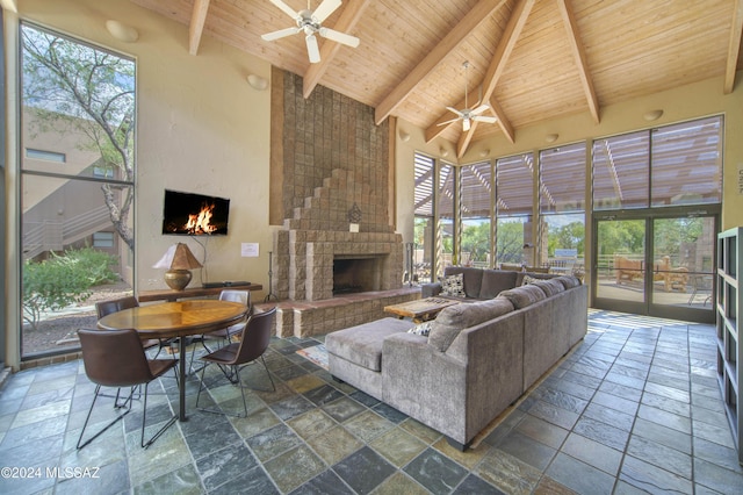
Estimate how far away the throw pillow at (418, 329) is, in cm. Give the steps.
Opposite edges: (407, 331), (431, 326)
Real size ≈ 19.9 cm
Size in pixels = √((431 - 407)² + (331 - 326)²) = 25 px
Focal length ≈ 300 px
Distance = focal length · real size / size in pixels = 300 · 19.9 / 25 = 238.8 cm
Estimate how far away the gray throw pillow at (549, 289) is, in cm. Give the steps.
Opposite edges: (529, 285), (561, 283)
Real size ≈ 36.7 cm
Size in pixels = √((561 - 529)² + (285 - 283)²) = 32 px
Distance = focal length · real size / size in pixels = 300 · 36.7 / 32 = 344.1 cm
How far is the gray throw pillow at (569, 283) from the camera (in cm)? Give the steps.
Opposite edges: (554, 277), (581, 285)
Real size ≈ 36.0 cm
Size in pixels = √((581 - 554)² + (285 - 277)²) = 28 px
Distance = focal length · real size / size in pixels = 300 · 36.0 / 28 = 385.7 cm
